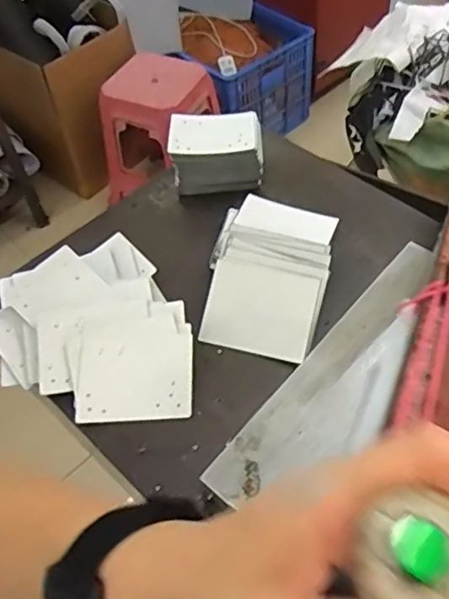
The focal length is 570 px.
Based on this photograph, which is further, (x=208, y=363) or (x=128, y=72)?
(x=128, y=72)

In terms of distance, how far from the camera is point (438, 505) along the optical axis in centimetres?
18.3

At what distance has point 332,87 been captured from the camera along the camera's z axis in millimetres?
2282

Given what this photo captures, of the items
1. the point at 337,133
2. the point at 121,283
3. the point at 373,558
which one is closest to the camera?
the point at 373,558

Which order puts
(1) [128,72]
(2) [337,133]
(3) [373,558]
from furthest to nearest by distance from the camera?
(2) [337,133] > (1) [128,72] > (3) [373,558]

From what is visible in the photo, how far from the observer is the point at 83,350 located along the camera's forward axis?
552mm

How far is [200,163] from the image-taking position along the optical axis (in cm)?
66.5

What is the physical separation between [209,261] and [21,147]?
144.8 centimetres

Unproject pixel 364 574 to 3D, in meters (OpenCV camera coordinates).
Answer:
(0.043, 0.082, 0.177)

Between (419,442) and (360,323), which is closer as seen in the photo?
(419,442)

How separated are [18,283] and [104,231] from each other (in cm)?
12.1

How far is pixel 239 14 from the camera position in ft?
7.162

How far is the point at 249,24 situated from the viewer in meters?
2.092

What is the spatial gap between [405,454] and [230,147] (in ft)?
1.687

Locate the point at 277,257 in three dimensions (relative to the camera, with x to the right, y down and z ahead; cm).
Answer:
(5.4, -4.3, 57.1)

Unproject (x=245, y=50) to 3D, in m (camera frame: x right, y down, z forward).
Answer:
(0.076, -0.910, 2.009)

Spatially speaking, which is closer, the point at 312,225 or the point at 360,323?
the point at 360,323

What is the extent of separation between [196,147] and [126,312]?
0.217m

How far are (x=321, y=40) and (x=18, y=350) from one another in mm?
1934

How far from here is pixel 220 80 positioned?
1916mm

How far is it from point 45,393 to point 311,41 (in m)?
1.896

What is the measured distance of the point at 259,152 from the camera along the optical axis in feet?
2.134

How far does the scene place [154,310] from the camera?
0.568 m
